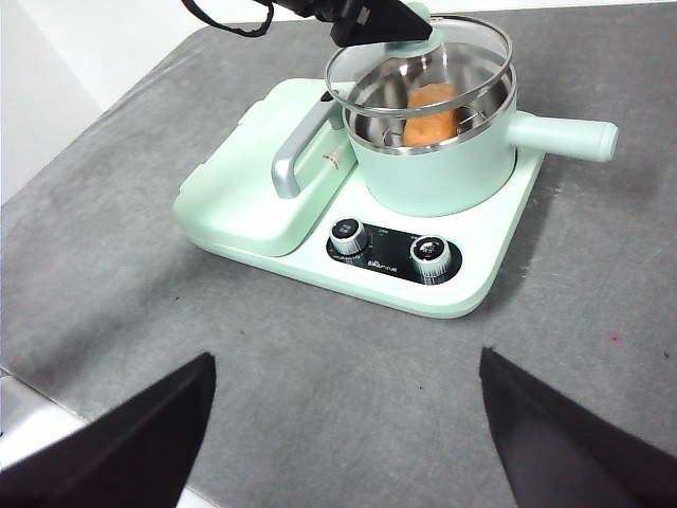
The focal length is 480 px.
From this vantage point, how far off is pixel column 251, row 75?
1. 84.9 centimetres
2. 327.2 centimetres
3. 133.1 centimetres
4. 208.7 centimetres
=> 1.
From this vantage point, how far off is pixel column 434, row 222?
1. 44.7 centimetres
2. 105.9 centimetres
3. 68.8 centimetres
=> 1.
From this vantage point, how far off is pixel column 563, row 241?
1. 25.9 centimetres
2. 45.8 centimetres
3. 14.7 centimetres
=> 2.
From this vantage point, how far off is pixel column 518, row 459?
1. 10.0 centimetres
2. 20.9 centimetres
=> 1.
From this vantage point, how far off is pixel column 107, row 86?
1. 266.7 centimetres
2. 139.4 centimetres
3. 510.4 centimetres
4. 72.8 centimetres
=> 2.
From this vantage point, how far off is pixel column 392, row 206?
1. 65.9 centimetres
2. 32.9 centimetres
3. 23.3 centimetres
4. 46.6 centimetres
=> 4.
